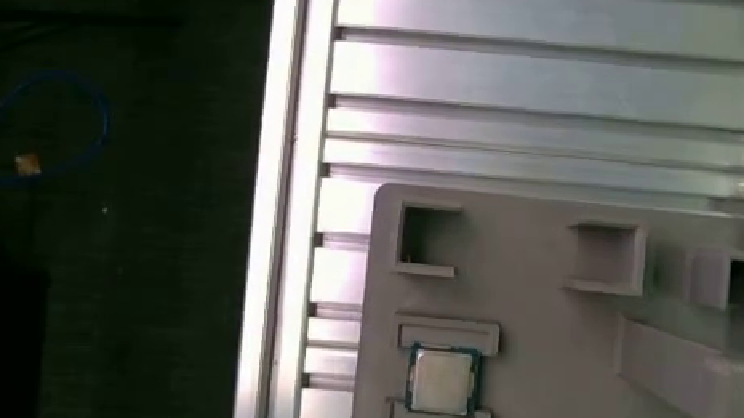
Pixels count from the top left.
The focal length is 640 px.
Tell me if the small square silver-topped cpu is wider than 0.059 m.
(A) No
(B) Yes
(A) No

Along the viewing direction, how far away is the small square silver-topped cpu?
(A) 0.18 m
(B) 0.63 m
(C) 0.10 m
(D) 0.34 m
(D) 0.34 m

